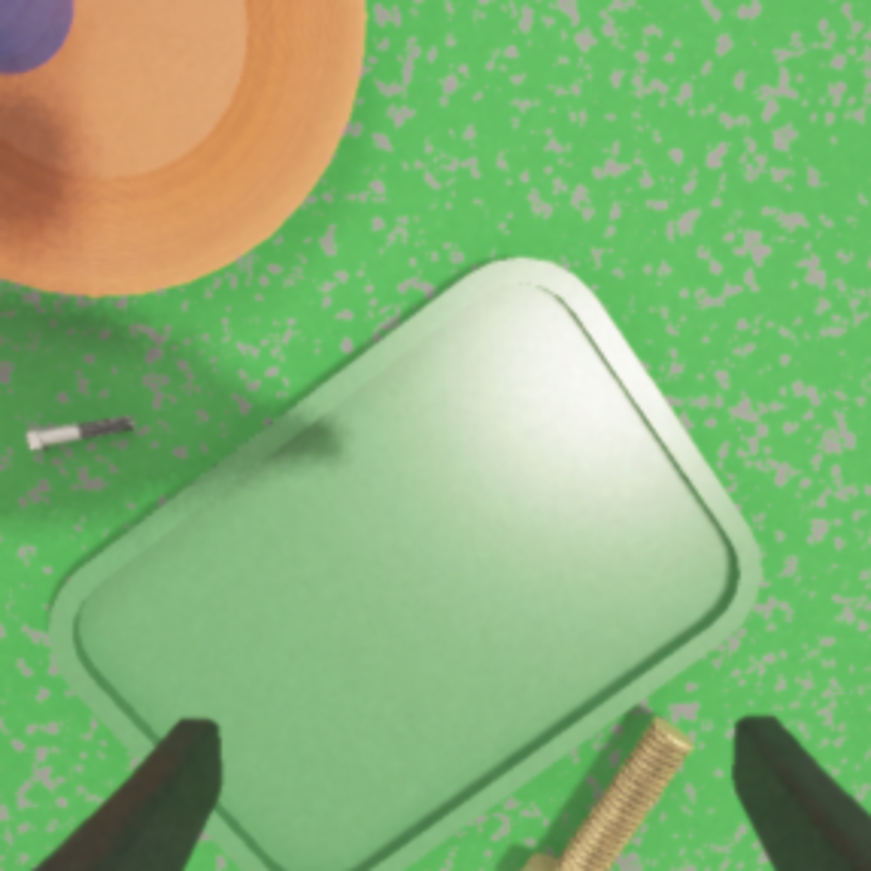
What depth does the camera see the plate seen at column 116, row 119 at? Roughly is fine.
approx. 27 centimetres
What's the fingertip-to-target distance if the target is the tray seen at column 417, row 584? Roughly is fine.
approx. 19 centimetres
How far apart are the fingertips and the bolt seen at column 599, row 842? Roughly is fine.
approx. 21 centimetres
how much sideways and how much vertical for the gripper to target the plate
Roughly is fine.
left 10 centimetres, up 10 centimetres
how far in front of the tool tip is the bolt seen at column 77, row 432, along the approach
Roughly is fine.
approx. 17 centimetres
